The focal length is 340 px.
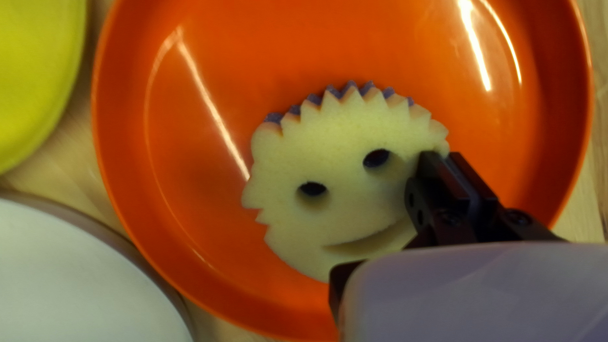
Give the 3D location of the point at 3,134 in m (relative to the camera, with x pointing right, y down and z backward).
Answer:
(-0.169, -0.025, -0.191)

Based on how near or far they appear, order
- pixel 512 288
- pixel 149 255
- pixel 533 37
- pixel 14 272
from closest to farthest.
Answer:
pixel 512 288
pixel 533 37
pixel 149 255
pixel 14 272

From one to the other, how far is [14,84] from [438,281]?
225mm

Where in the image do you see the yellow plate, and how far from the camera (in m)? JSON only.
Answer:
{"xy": [33, 72], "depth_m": 0.178}

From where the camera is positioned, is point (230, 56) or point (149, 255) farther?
point (149, 255)

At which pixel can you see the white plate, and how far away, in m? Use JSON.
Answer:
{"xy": [62, 284], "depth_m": 0.239}

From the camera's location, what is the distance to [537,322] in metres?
0.06

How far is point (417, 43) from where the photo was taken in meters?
0.17

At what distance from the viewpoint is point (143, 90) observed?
18.1 cm

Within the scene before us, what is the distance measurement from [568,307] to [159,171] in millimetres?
196

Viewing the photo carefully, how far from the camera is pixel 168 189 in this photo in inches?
8.14

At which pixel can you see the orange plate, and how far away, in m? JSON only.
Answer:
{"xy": [189, 95], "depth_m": 0.184}

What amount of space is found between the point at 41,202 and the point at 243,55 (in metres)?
0.15

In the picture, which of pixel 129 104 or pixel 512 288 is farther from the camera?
pixel 129 104

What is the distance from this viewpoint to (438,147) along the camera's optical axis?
0.15 meters

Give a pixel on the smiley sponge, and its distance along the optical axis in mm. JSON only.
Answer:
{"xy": [332, 180], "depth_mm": 159}

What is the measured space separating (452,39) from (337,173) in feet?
0.30

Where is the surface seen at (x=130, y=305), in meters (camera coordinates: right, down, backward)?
(-0.126, 0.093, -0.247)

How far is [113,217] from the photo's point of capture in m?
0.22

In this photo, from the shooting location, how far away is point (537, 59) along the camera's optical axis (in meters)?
0.17

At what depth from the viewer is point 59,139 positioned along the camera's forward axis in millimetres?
198
